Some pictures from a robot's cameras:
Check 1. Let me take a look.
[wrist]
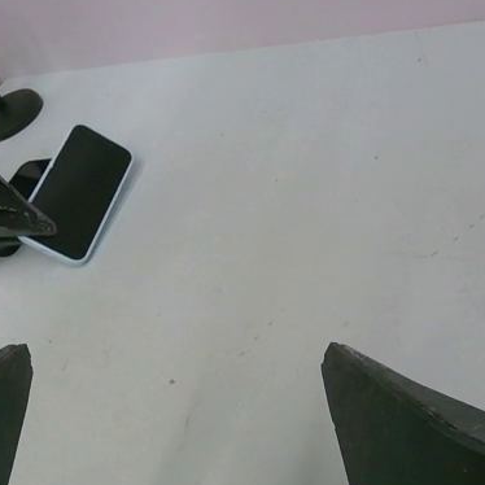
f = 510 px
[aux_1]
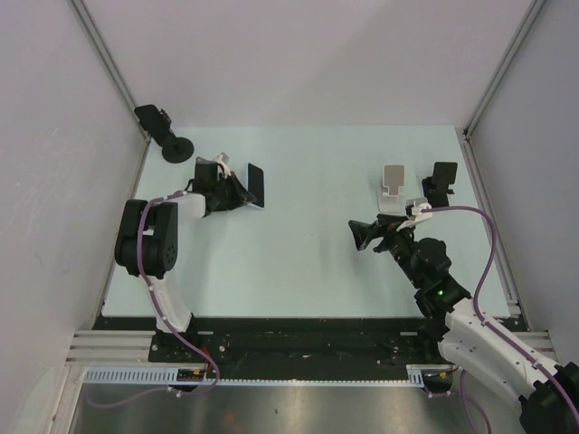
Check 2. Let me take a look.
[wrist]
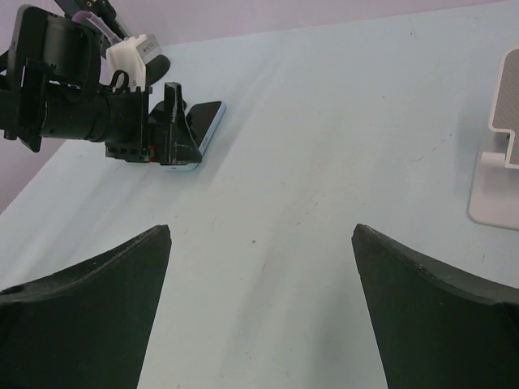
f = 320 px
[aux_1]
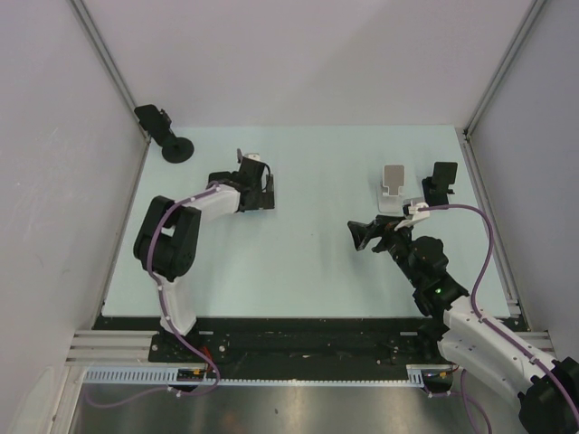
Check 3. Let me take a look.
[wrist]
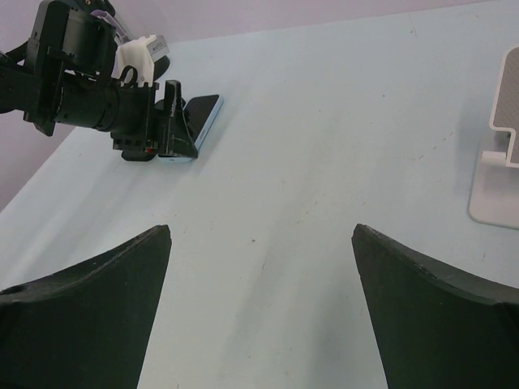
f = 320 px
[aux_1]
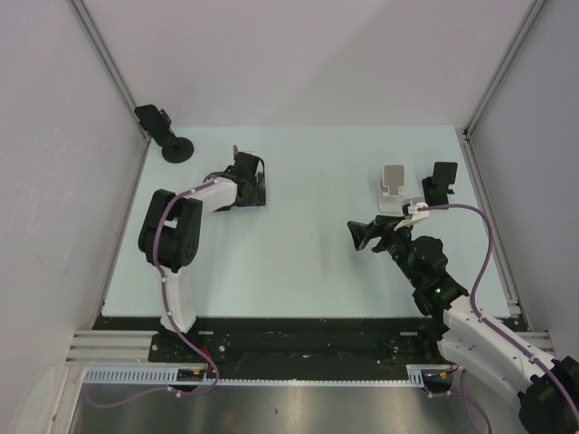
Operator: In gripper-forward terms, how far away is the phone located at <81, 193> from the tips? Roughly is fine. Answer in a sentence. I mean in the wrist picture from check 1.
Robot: The fingertips would come level with the phone located at <81, 193> after a forward move of 340 millimeters.
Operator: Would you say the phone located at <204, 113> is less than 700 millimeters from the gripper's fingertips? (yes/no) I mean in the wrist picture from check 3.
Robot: yes
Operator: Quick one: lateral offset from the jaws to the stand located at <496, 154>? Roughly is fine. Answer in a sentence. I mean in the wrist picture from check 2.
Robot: Measured sideways from the fingers, the position of the stand located at <496, 154> is 188 millimeters right.
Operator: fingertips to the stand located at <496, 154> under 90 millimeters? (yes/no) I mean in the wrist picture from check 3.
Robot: no
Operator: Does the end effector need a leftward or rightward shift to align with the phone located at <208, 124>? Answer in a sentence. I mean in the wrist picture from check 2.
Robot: For alignment with the phone located at <208, 124>, the direction of travel is left.
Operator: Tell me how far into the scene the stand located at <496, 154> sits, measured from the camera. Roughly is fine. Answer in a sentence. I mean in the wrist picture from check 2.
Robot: The z-distance from the camera to the stand located at <496, 154> is 251 millimeters.
